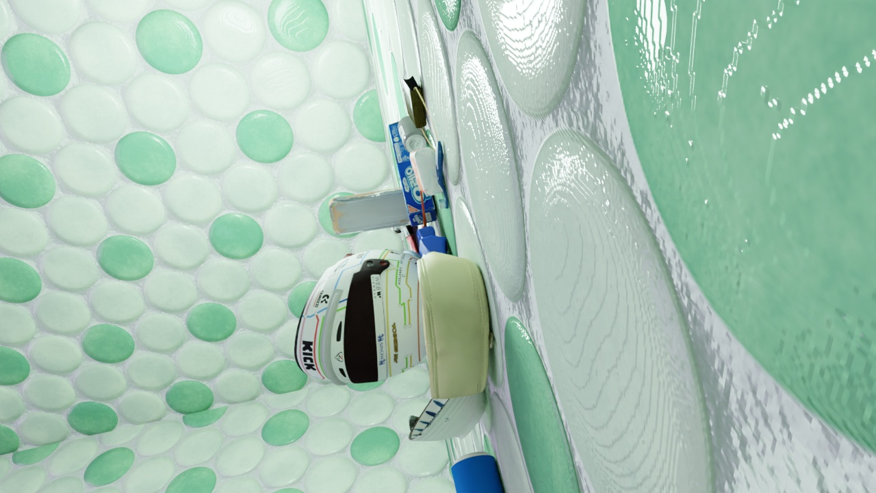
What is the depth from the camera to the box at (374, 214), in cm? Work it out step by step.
Edges: (330, 216), (406, 206)
Actual span across the view ~ 16.7 cm
Span in pixels = sqrt((406 - 330)**2 + (216 - 206)**2) = 77 px
Focal length ~ 630 px
Depth = focal length * actual span / span in pixels = 630 * 16.7 / 77 = 136.6 cm
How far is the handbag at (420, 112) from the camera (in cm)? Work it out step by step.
Edges: (412, 76), (435, 149)
Actual span across the view ~ 12.6 cm
Span in pixels = sqrt((435 - 412)**2 + (149 - 76)**2) = 77 px
Depth = focal length * actual span / span in pixels = 630 * 12.6 / 77 = 103.1 cm
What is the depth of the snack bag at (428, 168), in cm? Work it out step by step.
Edges: (421, 148), (434, 195)
Actual span across the view ~ 8.3 cm
Span in pixels = sqrt((434 - 421)**2 + (195 - 148)**2) = 49 px
Depth = focal length * actual span / span in pixels = 630 * 8.3 / 49 = 106.7 cm
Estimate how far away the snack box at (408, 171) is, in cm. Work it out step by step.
Edges: (395, 122), (423, 223)
Actual span across the view ~ 21.6 cm
Span in pixels = sqrt((423 - 395)**2 + (223 - 122)**2) = 105 px
Depth = focal length * actual span / span in pixels = 630 * 21.6 / 105 = 129.6 cm
